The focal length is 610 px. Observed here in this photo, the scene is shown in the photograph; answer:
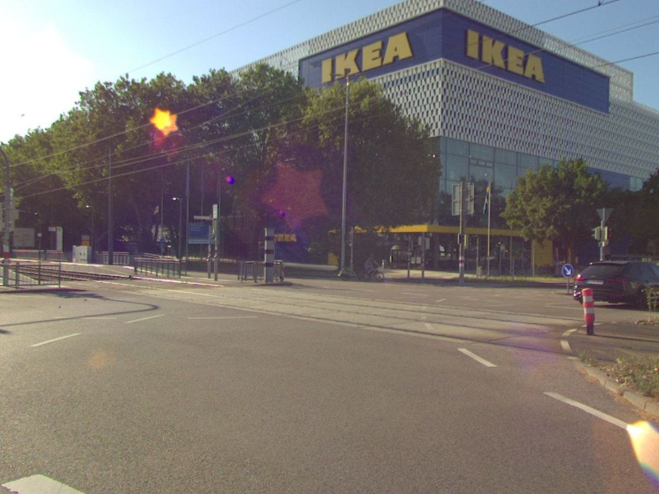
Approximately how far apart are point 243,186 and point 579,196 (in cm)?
3038

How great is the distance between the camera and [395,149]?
51.1 meters

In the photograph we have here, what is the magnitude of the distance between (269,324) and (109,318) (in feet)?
12.7

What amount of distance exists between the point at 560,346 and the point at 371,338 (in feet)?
10.0

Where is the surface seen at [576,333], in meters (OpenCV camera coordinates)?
(4.57, 1.55, 11.17)

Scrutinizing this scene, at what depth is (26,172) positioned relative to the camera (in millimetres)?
78006

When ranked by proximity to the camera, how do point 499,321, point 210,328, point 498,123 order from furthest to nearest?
point 498,123 → point 499,321 → point 210,328

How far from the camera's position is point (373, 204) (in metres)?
51.5

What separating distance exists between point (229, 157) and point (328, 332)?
49.9 m

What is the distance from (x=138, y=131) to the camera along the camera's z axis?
2566 inches

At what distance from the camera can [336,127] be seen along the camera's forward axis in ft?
167

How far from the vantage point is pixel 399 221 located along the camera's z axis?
51843mm

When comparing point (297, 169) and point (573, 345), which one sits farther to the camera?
point (297, 169)

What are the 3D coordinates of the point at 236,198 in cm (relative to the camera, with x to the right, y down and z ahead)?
(-894, -450, 5832)

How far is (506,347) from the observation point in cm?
955

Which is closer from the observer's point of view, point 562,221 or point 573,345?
point 573,345

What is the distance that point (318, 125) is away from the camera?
52.2 metres

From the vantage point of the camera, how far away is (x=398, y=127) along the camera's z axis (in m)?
50.4

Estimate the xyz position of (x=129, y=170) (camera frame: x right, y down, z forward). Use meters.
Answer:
(-19.92, -7.46, 60.67)

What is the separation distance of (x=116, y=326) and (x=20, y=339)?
198 centimetres

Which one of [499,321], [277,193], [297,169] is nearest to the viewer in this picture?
[499,321]

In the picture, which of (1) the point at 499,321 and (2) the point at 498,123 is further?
(2) the point at 498,123

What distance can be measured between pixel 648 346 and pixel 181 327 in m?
8.34
